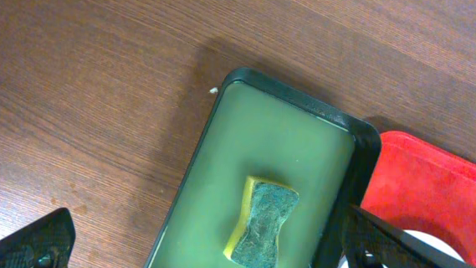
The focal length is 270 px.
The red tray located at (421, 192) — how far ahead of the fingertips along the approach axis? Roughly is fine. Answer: Roughly 196 mm ahead of the tips.
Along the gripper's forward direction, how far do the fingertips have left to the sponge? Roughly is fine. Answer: Approx. 156 mm.
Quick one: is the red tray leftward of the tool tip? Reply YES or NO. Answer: NO
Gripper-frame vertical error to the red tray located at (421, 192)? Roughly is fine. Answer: It's 152 mm down.
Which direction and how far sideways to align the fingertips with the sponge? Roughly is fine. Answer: Maybe 65 mm right.
